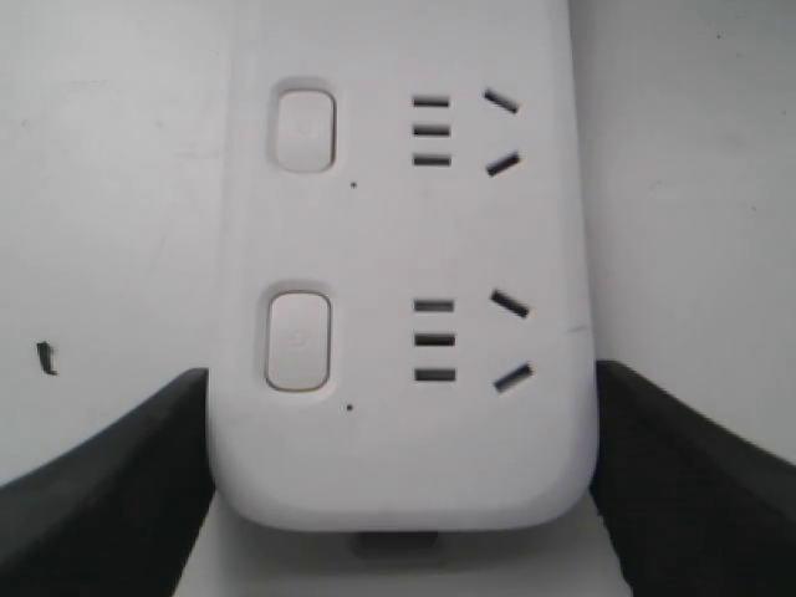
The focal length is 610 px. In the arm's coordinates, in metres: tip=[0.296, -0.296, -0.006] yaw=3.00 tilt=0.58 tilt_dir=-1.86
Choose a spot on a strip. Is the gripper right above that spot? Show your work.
Strip: at (398, 462)
Spot straight below the gripper: (404, 434)
Gap right in the image ≈ -0.004 m
Gap up in the image ≈ -0.004 m
Image right, in the arm's axes = (cos(yaw), sin(yaw)) = (cos(3.00), sin(3.00)) = (-0.990, 0.141)
Image up, in the arm's axes = (-sin(yaw), cos(yaw)) = (-0.141, -0.990)
Move = gap right × image right + gap up × image up = -0.004 × (-0.990, 0.141) + (-0.004) × (-0.141, -0.990) = (0.005, 0.003) m
New position = tip + move = (0.296, -0.296) + (0.005, 0.003) = (0.301, -0.293) m
Length of the move = √(0.005² + 0.003²) = 0.006 m
Lined up (within 0.02 m)? 0.006 < 0.02, so yes
